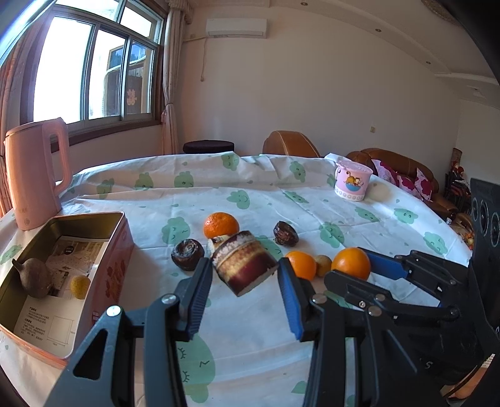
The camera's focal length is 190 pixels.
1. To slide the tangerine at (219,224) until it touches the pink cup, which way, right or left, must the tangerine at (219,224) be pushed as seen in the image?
Right.
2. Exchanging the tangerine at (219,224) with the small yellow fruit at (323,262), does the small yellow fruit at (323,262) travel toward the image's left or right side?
Left.
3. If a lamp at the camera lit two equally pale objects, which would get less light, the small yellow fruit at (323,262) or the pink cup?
The pink cup.
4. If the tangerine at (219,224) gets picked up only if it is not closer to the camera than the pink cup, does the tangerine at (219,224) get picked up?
No.
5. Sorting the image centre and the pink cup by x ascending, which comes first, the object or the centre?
The centre.
